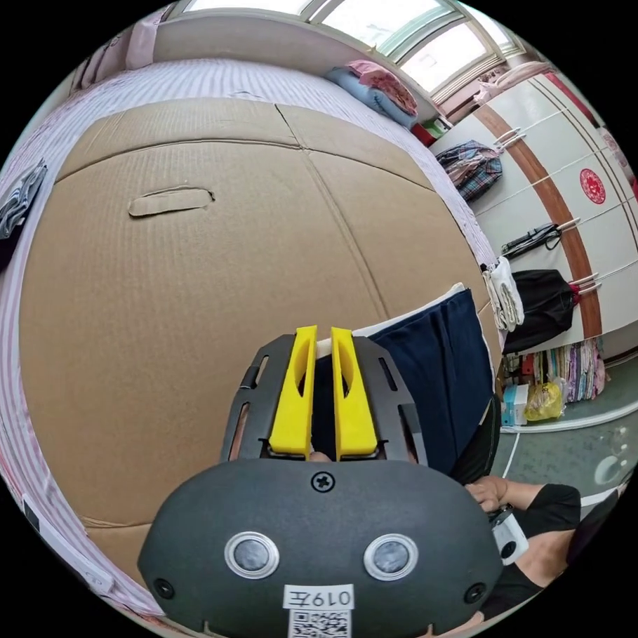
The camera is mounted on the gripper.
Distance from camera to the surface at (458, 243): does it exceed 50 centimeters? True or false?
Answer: true
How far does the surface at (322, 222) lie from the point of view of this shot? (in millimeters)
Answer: about 423 millimeters
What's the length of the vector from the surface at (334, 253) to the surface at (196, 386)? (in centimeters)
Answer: about 35.6 centimeters
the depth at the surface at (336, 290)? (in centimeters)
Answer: about 38.4 centimeters
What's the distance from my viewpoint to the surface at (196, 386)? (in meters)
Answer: about 0.226 meters
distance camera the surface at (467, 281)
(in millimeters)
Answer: about 779 millimeters
